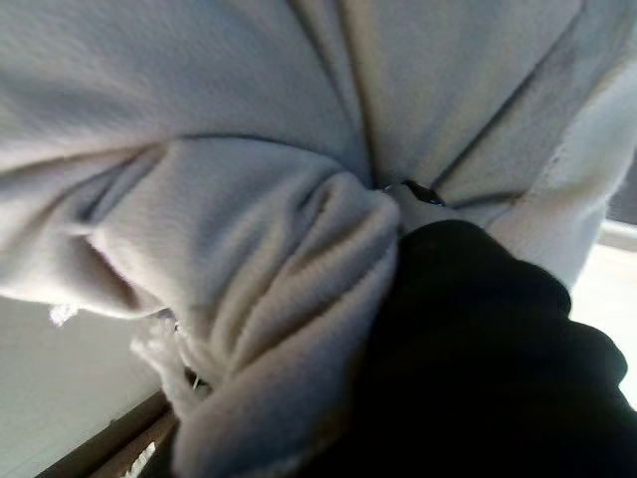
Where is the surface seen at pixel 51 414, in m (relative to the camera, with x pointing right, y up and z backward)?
(-0.778, -0.500, -0.890)

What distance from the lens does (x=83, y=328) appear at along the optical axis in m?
0.931

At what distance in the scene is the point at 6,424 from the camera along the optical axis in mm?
770

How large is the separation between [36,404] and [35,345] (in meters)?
0.183

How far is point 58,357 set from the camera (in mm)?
874

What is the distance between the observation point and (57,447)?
0.927 meters

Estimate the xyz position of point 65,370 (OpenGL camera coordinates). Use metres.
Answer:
(-0.744, -0.375, -0.904)

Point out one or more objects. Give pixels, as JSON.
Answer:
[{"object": "cushion cloth", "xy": [249, 250]}]

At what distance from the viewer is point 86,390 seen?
0.992 metres

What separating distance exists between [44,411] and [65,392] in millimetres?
65

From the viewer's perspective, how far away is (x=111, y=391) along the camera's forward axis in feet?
3.610

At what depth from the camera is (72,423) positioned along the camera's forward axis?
38.04 inches

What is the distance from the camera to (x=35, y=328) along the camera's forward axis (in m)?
0.796
